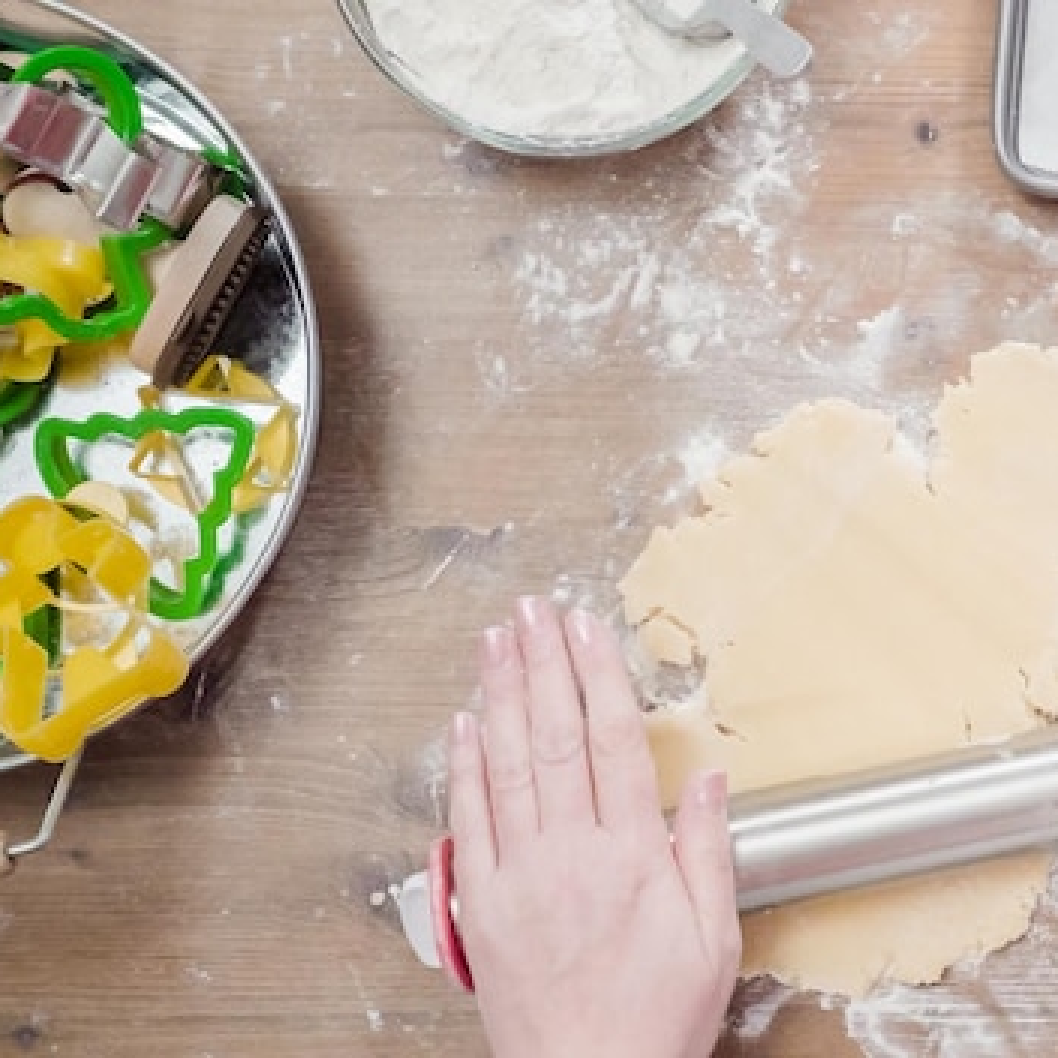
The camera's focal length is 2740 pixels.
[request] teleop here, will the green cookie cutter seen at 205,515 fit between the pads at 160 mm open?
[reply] yes
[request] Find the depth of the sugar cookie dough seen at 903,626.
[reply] 1129 mm
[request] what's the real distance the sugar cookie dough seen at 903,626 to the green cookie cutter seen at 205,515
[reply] 284 mm
